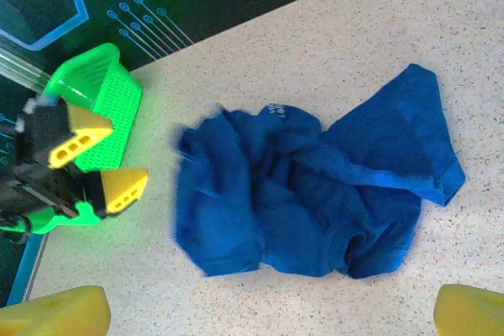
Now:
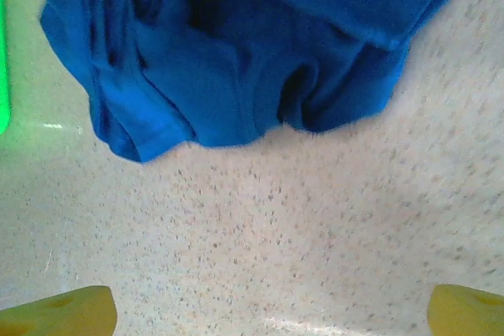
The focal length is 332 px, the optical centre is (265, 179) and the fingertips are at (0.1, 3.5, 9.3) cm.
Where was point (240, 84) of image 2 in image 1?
[324, 234]
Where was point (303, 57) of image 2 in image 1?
[359, 229]
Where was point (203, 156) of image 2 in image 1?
[263, 276]
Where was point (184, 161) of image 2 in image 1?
[248, 277]
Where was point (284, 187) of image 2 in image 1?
[323, 310]
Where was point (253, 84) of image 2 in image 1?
[331, 236]
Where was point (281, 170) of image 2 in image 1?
[322, 297]
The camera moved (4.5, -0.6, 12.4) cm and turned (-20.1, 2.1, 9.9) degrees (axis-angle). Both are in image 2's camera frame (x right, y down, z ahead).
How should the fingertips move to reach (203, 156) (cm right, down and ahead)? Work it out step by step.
In image 1: (263, 276)
Lens distortion: small
Corrected for the turn = (263, 276) rotated by (20.1, -2.1, -9.9) degrees = (257, 157)
Shift in x = 257 - 203 = 54 px
Pixels from centre = 257 - 265 = -8 px
Depth = (focal length · move right - pixels from centre · move ahead) / shift = (332 · 4.5 - (-8) · 12.4) / 54 = (1494 - (-99.2)) / 54 = 1593.2 / 54 = 29.5 cm
Right of the camera = (x - centre x) · depth / focal length = (203 - 265) · 29.5 / 332 = -5.5 cm
Down from the camera = (y - centre y) · depth / focal length = (156 - 179) · 29.5 / 332 = -2.0 cm
Offset = (right, down, depth) - fingertips = (-5.5, -2.0, 29.5) - (0.1, 3.5, 9.3) = (-5.6, -5.5, 20.2) cm
Would closing now pinch that exact spot? no
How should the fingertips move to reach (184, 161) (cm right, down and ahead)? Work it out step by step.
In image 1: (248, 277)
Lens distortion: small
Corrected for the turn = (248, 277) rotated by (20.1, -2.1, -9.9) degrees = (243, 161)
Shift in x = 243 - 184 = 59 px
Pixels from centre = 243 - 265 = -22 px
Depth = (focal length · move right - pixels from centre · move ahead) / shift = (332 · 4.5 - (-22) · 12.4) / 59 = (1494 - (-272.8)) / 59 = 1766.8 / 59 = 29.9 cm
Right of the camera = (x - centre x) · depth / focal length = (184 - 265) · 29.9 / 332 = -7.3 cm
Down from the camera = (y - centre y) · depth / focal length = (161 - 179) · 29.9 / 332 = -1.6 cm
Offset = (right, down, depth) - fingertips = (-7.3, -1.6, 29.9) - (0.1, 3.5, 9.3) = (-7.4, -5.1, 20.6) cm
Would closing now pinch that exact spot? no
